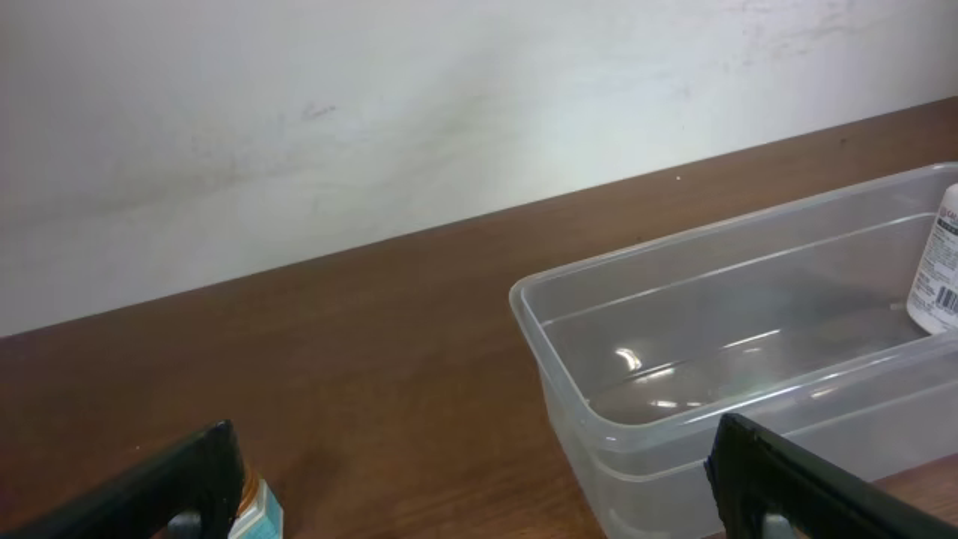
Q: how far are the fingertips from the white bottle seen at x=933, y=298? (in cm) Digits only. -> 37.6
